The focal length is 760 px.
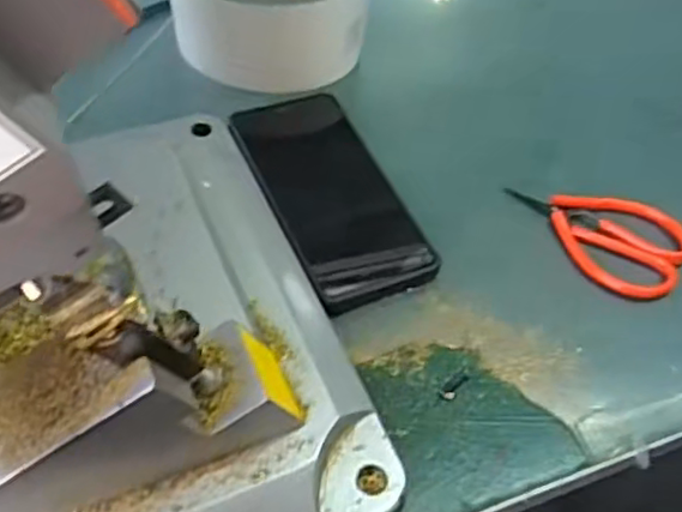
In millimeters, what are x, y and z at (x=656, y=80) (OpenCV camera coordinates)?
(245, -136, 591)

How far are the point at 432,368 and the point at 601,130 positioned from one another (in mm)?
247

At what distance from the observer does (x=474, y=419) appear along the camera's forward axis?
0.395m

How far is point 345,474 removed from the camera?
0.359 m

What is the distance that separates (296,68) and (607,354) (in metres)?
0.287

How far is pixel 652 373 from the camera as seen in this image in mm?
415

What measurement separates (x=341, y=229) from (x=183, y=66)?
7.86 inches

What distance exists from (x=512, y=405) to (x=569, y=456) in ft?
0.122

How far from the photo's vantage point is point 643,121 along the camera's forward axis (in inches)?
22.09

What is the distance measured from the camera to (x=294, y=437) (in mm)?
353

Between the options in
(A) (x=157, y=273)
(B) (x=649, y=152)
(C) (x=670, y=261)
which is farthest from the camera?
(B) (x=649, y=152)

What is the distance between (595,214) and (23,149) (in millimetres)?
382

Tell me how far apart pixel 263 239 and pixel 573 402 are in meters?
0.191

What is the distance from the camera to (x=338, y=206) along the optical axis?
1.546 ft

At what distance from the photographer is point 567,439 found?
391 mm

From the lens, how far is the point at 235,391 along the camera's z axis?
328 millimetres

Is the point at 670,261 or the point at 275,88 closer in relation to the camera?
the point at 670,261

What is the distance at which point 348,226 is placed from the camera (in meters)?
0.460

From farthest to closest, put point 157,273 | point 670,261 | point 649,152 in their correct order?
point 649,152 > point 670,261 > point 157,273

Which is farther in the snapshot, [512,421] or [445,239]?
[445,239]

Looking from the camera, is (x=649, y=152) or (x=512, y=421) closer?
(x=512, y=421)

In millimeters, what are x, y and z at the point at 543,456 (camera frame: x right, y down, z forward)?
(102, 101, 385)

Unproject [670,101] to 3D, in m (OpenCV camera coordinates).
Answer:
(0.250, -0.117, 0.575)
